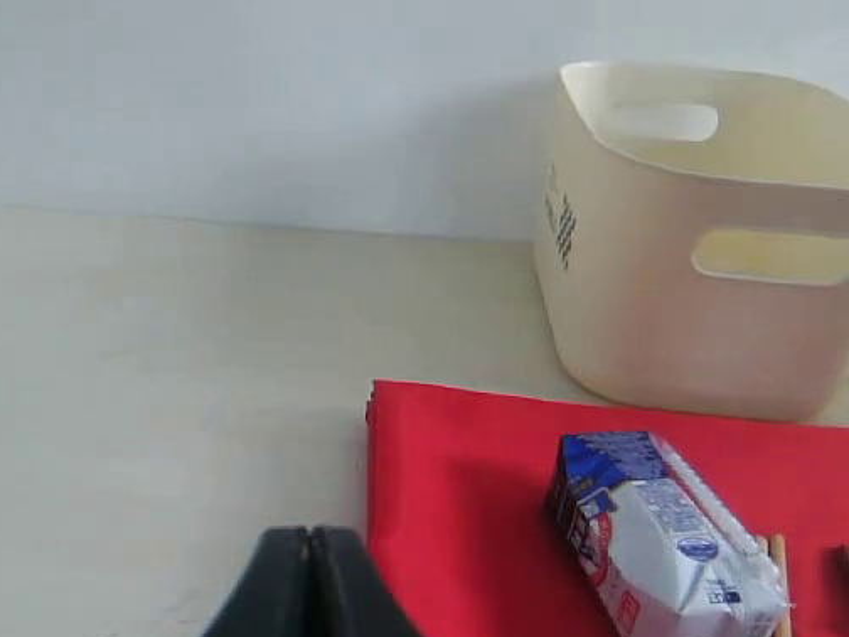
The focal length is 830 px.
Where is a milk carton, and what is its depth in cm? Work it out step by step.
Pixel: (659, 563)
Endpoints: (595, 588), (734, 515)
Span in the image = √((734 − 595)² + (588 − 515)²) = 157 px
Physical span ≈ 6.1 cm
Depth = focal length × physical span ÷ span in the image = 830 × 6.1 ÷ 157 = 32.2 cm
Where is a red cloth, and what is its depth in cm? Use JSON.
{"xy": [480, 556], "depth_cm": 36.8}
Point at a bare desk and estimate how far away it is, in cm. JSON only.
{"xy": [27, 423], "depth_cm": 45.2}
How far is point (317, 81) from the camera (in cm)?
62.1
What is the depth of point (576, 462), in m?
0.365
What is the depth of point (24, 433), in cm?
44.5
